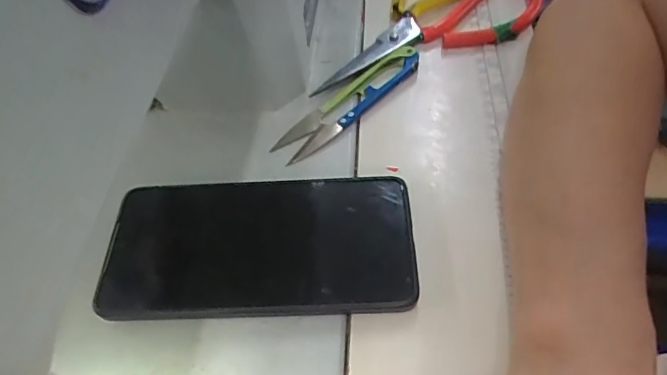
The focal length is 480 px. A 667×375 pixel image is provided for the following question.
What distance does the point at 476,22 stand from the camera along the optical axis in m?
0.375

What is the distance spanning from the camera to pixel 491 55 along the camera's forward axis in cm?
34.9

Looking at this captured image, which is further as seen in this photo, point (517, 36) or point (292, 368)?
point (517, 36)

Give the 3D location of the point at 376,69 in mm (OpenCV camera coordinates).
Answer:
(31, -84, 340)

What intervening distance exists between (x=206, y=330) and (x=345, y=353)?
0.232 ft

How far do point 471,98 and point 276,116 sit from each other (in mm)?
128

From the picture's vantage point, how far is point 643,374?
0.177 m

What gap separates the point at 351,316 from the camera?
239 mm

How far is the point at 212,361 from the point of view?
231mm

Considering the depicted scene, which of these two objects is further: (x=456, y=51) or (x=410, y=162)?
(x=456, y=51)

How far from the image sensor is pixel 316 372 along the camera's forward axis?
8.86 inches

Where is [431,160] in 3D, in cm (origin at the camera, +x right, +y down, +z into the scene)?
(6.4, -1.8, 30.9)

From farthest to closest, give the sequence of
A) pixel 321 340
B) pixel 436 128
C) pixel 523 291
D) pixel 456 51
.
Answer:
pixel 456 51
pixel 436 128
pixel 321 340
pixel 523 291

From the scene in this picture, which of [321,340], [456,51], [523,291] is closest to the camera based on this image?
[523,291]

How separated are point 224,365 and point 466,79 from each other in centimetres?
23.1

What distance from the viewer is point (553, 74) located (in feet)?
1.115

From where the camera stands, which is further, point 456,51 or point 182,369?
point 456,51

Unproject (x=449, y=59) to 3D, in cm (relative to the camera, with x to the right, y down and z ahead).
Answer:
(8.2, -9.1, 33.9)

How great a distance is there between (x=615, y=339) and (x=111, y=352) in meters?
0.227

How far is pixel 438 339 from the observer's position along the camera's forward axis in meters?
0.231

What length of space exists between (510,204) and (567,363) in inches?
3.67

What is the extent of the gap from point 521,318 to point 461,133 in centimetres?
13.1

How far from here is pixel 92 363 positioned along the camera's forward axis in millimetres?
234
